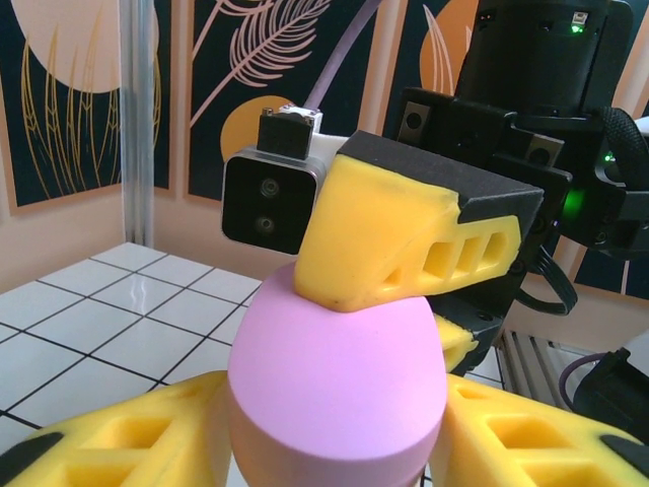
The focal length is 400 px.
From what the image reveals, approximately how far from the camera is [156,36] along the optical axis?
701 mm

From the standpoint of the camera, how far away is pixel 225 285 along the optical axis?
0.69 meters

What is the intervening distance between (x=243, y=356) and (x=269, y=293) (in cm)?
1.8

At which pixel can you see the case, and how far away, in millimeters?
(340,380), 66 millimeters

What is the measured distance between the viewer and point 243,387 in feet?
0.22

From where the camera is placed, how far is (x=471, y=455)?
6.1 centimetres

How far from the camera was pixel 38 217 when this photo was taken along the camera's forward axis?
611mm

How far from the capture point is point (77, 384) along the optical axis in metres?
0.43

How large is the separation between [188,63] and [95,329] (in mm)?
471

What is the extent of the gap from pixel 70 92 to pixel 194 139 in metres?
0.20

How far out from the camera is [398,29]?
0.60 meters

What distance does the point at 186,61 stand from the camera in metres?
0.70

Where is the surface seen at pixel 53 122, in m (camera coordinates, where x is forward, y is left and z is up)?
(0.600, 0.407, 0.187)

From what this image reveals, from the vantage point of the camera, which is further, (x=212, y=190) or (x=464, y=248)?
(x=212, y=190)

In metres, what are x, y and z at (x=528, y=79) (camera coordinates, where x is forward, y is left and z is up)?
(0.179, -0.093, 0.075)

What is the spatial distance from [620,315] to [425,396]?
29.09 inches

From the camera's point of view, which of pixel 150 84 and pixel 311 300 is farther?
pixel 150 84

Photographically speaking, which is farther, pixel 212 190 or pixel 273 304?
pixel 212 190
